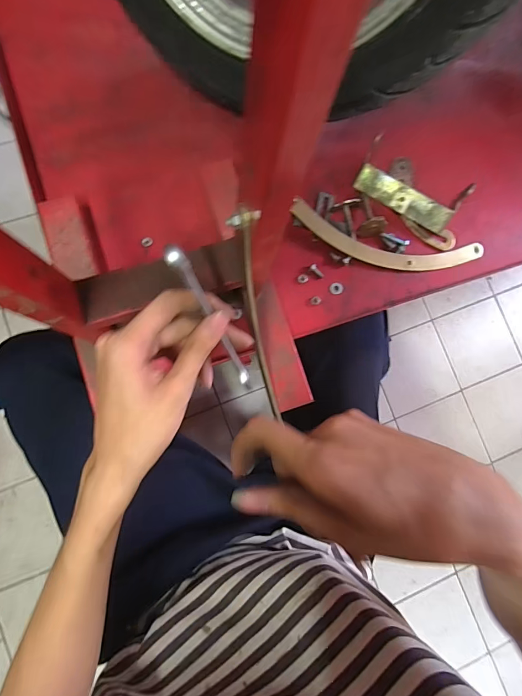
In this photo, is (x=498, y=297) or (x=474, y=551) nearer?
(x=474, y=551)

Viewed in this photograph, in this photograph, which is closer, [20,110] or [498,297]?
[20,110]

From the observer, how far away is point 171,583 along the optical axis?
1.460 feet

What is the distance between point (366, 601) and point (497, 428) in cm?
85.9

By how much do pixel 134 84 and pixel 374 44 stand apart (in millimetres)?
290

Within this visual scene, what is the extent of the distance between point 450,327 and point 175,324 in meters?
0.934

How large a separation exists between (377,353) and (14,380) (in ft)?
1.500

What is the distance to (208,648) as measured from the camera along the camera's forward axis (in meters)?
0.349

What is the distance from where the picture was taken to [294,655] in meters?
0.311

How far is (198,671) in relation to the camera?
0.341 m

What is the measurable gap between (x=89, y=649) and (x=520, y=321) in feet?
3.817

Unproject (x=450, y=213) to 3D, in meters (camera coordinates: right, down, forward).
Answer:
(0.230, -0.162, 0.438)

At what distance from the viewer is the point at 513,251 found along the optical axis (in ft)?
1.558

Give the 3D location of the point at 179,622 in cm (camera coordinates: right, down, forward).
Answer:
(-8.5, 28.6, 37.8)

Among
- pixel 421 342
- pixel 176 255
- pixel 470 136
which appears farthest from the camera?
pixel 421 342

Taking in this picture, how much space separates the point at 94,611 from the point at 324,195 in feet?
1.560

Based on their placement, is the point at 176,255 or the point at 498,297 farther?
the point at 498,297

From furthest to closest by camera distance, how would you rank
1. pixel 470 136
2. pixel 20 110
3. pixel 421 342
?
1. pixel 421 342
2. pixel 470 136
3. pixel 20 110

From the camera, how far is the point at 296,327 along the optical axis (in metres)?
0.424

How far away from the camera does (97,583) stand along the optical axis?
0.267m

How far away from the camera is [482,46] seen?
1.665 ft

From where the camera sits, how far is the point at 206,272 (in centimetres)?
30.9

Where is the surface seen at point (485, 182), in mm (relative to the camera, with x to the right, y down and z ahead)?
(301, -222, 485)
